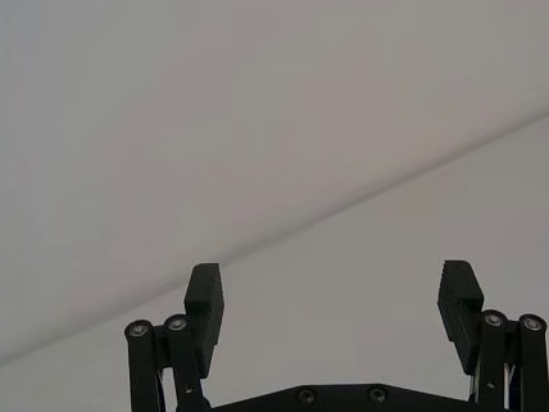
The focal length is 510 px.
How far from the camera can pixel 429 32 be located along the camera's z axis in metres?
0.422

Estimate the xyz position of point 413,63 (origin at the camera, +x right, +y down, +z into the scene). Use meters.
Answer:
(0.119, -0.122, 0.428)

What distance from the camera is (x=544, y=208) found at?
368 millimetres

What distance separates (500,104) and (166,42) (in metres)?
0.327

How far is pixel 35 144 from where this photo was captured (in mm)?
337

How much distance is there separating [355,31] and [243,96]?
0.104 meters

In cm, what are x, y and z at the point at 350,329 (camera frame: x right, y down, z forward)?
(4.9, 7.8, 31.6)

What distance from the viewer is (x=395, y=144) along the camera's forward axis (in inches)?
17.82

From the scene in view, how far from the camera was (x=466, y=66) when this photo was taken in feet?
1.478

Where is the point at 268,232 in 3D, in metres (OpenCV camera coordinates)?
(-0.004, 0.023, 0.435)

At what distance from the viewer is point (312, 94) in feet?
1.317

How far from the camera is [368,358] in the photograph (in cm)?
29.2

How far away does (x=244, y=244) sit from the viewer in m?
0.429

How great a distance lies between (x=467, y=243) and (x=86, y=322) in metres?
0.297

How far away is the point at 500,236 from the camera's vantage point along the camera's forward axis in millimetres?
353

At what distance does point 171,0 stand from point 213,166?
12.0cm

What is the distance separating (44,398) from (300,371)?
0.183 metres

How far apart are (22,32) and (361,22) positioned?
23.4 centimetres
